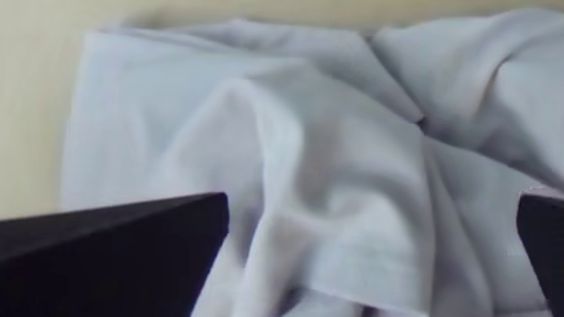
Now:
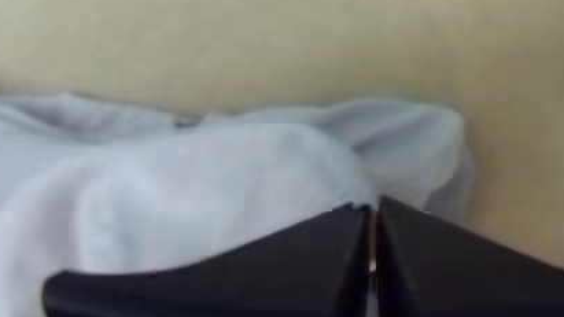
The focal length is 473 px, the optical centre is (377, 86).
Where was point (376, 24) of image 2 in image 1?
out of view
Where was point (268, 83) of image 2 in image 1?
[431, 0]
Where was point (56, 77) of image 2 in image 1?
[225, 7]
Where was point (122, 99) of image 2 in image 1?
[295, 21]
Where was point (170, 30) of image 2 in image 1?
out of view
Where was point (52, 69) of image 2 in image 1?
[220, 0]
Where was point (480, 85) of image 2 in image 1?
out of view
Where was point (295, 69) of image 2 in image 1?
out of view
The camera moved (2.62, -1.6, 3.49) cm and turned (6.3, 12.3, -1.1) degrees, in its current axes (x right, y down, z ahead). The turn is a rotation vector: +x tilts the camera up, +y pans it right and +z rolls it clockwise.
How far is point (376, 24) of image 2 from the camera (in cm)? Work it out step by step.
In image 1: out of view, so can't triangulate
Depth ≈ 21.9 cm
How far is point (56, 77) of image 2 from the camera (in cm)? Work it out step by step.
In image 1: (225, 7)
Lens distortion: too large to triangulate
Depth ≈ 20.7 cm
